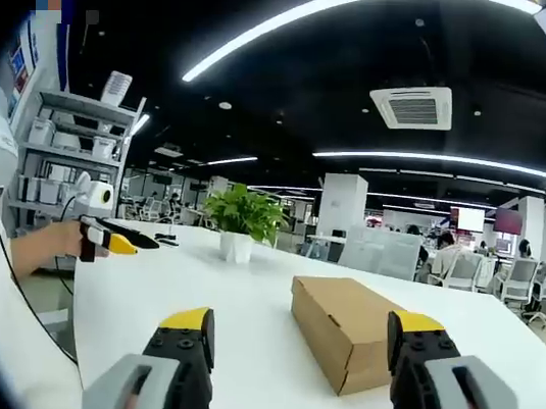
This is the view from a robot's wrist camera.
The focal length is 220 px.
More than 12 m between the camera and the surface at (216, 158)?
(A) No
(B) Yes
(A)
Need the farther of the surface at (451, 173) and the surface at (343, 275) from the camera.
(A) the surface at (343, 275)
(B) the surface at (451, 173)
(B)
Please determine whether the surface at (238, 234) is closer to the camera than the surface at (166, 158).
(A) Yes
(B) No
(A)
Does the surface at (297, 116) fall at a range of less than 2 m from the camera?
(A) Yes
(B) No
(B)
